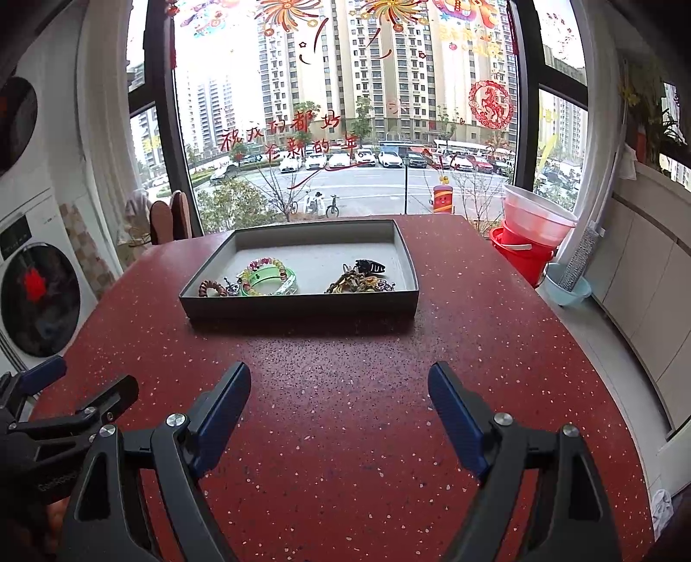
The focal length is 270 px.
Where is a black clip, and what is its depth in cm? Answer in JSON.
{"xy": [370, 266], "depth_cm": 35.2}
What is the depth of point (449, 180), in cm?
111.1
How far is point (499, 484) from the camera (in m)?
0.046
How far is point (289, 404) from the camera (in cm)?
21.4
